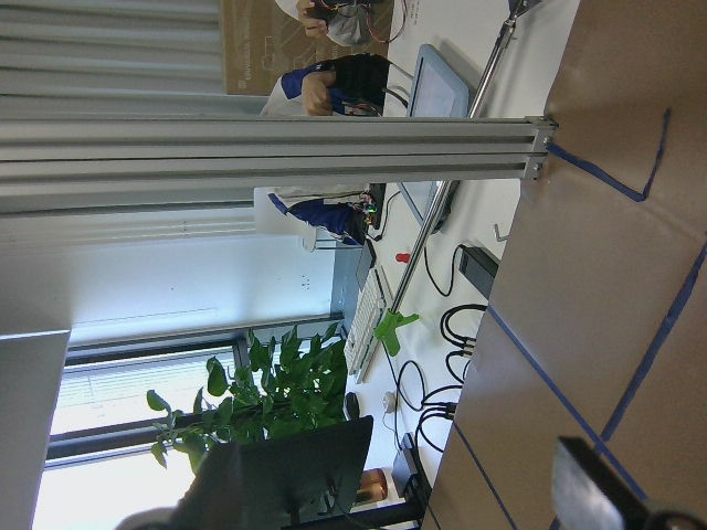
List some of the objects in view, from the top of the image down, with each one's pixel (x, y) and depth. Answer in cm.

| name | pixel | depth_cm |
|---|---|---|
| black power adapter | [476, 264] | 82.1 |
| white keyboard | [372, 301] | 130.2 |
| black computer mouse | [351, 411] | 163.6 |
| black computer monitor | [275, 484] | 104.9 |

